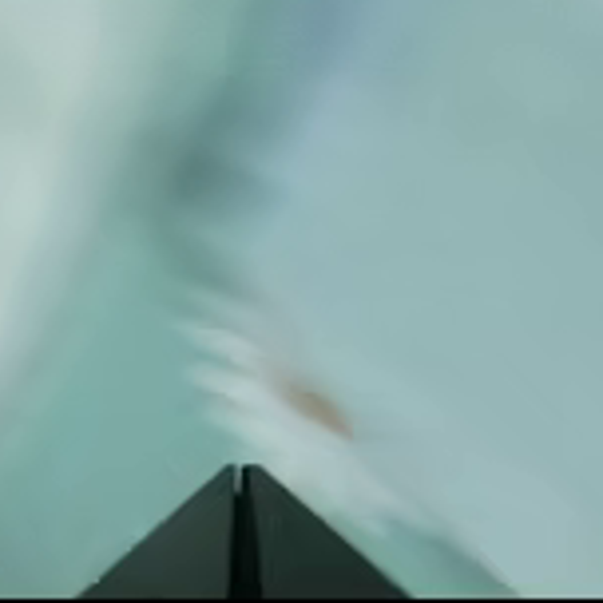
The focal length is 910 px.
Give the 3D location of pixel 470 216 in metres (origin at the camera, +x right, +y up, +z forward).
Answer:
(0.074, 0.037, 0.407)

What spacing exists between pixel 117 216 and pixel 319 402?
13.8 centimetres

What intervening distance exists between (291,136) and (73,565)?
27.3cm

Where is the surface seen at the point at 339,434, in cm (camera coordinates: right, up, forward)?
(1.8, -6.5, 44.6)

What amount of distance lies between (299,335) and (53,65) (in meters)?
0.18

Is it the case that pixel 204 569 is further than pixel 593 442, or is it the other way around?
pixel 593 442

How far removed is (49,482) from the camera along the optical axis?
19.76 inches

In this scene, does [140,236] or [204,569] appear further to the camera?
[140,236]

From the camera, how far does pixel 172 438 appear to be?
0.47 m

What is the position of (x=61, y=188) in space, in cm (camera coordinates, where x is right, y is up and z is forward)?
(-12.3, 5.8, 45.8)

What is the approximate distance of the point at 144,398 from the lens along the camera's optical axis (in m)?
0.47

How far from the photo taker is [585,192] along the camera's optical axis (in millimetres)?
392

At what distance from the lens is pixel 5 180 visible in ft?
1.52

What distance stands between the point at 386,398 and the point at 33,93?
0.755 ft

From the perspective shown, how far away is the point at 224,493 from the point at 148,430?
12.24 inches

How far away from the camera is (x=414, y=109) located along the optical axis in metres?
0.41

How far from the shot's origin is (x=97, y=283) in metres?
0.47

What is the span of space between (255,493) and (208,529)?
22 millimetres

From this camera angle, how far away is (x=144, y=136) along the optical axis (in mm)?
439

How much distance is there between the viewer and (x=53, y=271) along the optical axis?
0.47 metres

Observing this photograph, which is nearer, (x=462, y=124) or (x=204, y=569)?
(x=204, y=569)
